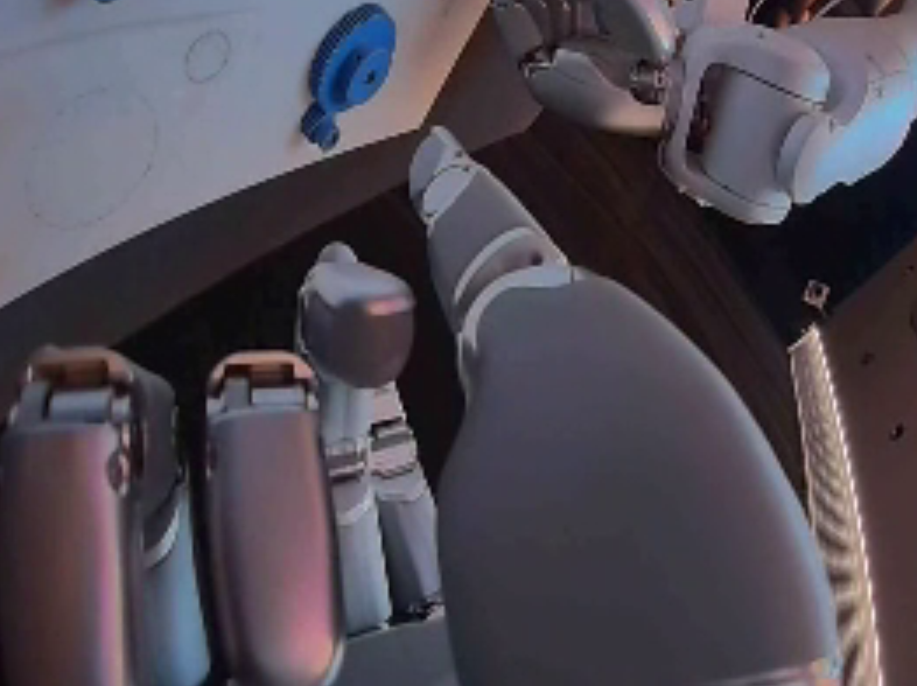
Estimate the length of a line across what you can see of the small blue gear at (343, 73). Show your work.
Real size ≈ 7.3 cm
Endpoints: (302, 125), (388, 18)
Apparent size = √((388 − 302)² + (125 − 18)²) = 137 px
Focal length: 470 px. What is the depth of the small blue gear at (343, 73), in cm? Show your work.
Distance from the camera = focal length × real size / apparent size = 470 × 7.3 / 137 = 25.0 cm
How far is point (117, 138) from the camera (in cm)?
15.9
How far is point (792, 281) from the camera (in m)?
2.046
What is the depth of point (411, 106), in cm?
37.7
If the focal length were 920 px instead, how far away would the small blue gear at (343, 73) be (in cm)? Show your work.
Distance from the camera = focal length × real size / apparent size = 920 × 7.3 / 137 = 49.0 cm
